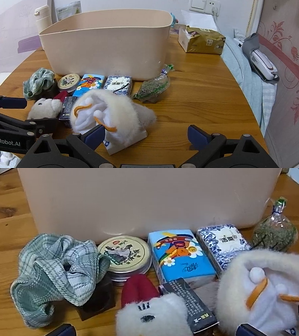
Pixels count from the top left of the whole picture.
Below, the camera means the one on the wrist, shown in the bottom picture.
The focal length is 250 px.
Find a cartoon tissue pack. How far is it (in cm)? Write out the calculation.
Position in the image: (179, 255)
Edges: (153, 258), (204, 251)
Span in pixels = √((204 − 153)² + (258 − 251)²) = 51 px
Physical span ≈ 4.9 cm
Depth = focal length × physical span / span in pixels = 250 × 4.9 / 51 = 24.0 cm
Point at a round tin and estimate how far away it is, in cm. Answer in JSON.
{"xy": [125, 255], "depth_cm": 22.7}
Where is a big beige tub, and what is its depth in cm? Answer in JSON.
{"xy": [150, 182], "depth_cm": 21.1}
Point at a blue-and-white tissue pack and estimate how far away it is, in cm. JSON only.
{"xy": [224, 245], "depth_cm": 24.3}
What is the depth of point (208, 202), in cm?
24.3
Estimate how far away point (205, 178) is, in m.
0.22
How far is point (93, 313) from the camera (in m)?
0.20
